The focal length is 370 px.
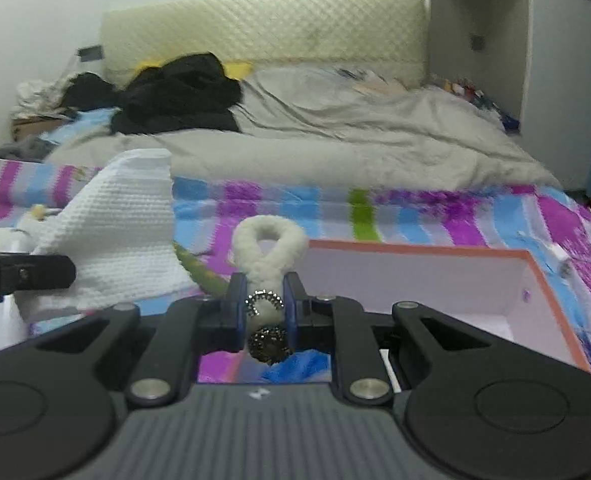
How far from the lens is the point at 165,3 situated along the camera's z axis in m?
1.623

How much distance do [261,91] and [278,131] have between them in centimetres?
19.3

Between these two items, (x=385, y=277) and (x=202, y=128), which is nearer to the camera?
(x=385, y=277)

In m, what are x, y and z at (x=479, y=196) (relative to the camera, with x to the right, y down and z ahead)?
(0.399, -0.081, 0.733)

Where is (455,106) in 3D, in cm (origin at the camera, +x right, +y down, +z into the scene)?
(56.5, -44.0, 115.1)

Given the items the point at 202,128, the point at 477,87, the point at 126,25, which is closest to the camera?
the point at 202,128

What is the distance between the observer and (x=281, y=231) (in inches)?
6.64

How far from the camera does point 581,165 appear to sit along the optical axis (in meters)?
1.801

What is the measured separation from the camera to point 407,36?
1.754 metres

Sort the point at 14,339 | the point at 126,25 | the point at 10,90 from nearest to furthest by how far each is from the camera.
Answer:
1. the point at 14,339
2. the point at 10,90
3. the point at 126,25

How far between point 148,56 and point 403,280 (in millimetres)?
1887

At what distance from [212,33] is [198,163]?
1332mm

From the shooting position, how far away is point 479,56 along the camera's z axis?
183.8 cm

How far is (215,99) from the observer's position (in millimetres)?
1103

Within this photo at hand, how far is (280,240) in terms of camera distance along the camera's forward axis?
0.166m

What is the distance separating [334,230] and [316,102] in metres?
0.564

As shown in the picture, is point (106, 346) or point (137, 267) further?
point (137, 267)

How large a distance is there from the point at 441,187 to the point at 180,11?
5.487ft

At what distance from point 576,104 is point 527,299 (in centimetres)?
191.4

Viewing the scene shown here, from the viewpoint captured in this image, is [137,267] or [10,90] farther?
[10,90]

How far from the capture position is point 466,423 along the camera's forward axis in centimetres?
4.9

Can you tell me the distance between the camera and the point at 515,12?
4.657 ft

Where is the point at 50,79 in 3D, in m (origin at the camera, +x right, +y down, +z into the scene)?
(-1.457, -0.923, 1.723)
